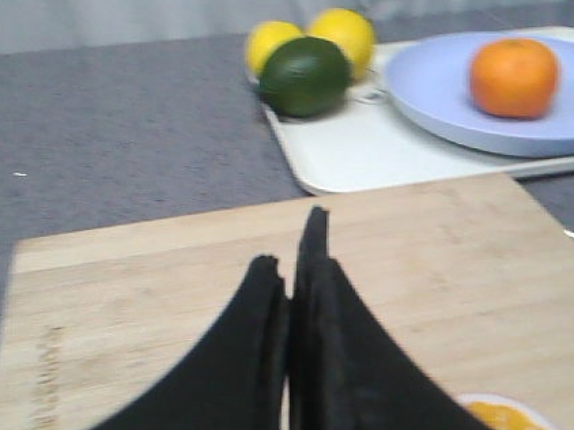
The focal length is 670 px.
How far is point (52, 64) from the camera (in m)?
0.711
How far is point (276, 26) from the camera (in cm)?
63.0
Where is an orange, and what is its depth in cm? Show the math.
Location: (513, 71)
Edges: (469, 72), (557, 82)
Size in the image = √((557 − 469)² + (82 − 72)²) = 89 px
Actual size ≈ 6.9 cm
Distance from the camera = focal length × actual size / size in the image = 670 × 6.9 / 89 = 51.9 cm
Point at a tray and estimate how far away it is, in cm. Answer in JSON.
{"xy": [359, 149], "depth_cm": 53.2}
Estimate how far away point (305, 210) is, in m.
0.432
